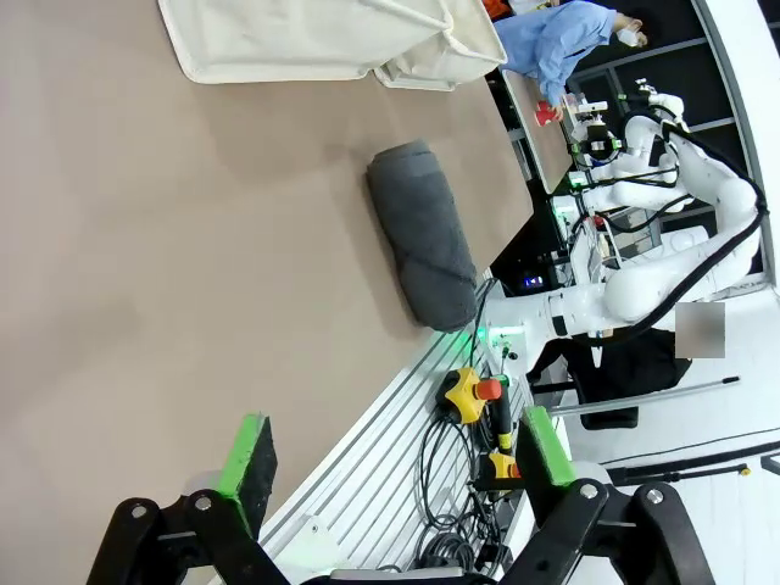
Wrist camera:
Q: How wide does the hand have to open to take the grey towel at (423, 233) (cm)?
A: 7.9 centimetres
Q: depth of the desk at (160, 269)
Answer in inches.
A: 10.3 inches
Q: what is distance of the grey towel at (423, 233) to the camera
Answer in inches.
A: 17.5 inches
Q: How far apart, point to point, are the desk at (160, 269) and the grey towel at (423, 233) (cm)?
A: 26.4 centimetres
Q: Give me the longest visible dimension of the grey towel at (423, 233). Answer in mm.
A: 202 millimetres
